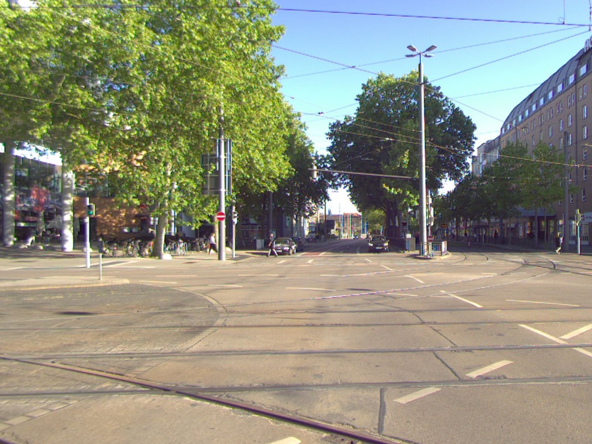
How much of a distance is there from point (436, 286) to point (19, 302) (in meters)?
8.12

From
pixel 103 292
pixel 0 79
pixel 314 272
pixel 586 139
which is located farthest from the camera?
pixel 586 139

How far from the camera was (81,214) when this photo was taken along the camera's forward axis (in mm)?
73438

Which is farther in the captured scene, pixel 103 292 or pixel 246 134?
pixel 246 134

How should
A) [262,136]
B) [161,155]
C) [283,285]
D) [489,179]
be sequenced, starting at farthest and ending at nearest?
[489,179] > [262,136] > [161,155] > [283,285]

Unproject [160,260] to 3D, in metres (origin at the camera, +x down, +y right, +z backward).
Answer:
(1.32, -4.67, -17.60)

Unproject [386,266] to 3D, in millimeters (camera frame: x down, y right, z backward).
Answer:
(1363, 2903, -14819)

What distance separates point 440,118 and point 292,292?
47.6 metres

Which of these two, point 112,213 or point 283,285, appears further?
point 112,213

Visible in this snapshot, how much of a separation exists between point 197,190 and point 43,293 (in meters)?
23.4

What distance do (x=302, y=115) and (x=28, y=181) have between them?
34.4 meters

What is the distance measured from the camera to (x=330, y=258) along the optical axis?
18582mm

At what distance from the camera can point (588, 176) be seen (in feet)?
193

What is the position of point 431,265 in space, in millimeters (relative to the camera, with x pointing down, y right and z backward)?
(1378, 4474, -15174)

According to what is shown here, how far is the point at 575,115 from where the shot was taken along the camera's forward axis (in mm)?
62644

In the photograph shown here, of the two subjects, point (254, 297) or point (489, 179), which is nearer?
point (254, 297)

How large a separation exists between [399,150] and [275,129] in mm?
11408

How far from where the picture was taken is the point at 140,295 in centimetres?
995

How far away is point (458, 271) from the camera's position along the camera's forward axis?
13.4 metres

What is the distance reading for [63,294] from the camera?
10.1 m

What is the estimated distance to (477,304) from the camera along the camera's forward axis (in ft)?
27.2

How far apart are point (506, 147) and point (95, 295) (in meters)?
51.3

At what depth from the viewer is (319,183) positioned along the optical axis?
7669 cm
